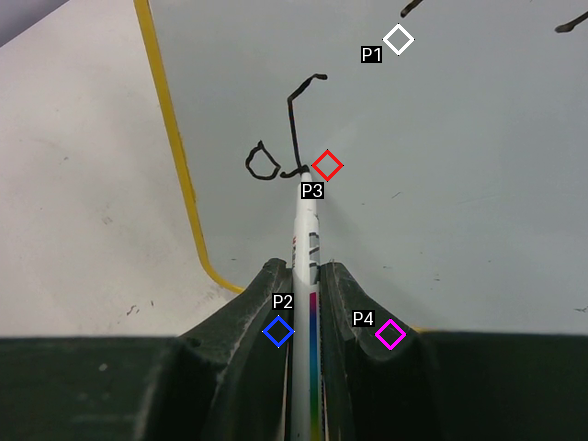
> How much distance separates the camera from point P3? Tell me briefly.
Point P3 sits 17.7 centimetres from the camera.
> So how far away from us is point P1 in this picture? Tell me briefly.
The camera sees point P1 at a depth of 13.6 centimetres.
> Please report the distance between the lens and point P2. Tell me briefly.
In camera coordinates, point P2 has a depth of 9.2 centimetres.
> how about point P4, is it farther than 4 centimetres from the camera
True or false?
True
